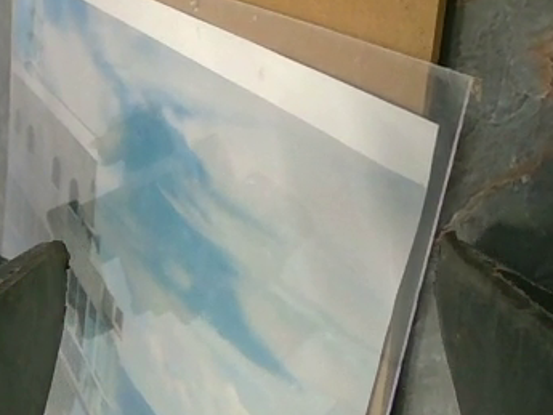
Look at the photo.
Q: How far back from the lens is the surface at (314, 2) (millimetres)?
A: It's roughly 183 millimetres from the lens.
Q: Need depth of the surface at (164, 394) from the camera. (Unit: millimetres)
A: Maybe 285 millimetres.
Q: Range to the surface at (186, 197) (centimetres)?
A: Depth: 25.5 centimetres.
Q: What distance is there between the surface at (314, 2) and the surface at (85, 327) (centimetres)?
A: 24.8 centimetres
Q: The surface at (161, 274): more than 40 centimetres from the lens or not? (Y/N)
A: N
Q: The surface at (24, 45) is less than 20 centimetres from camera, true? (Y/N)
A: N
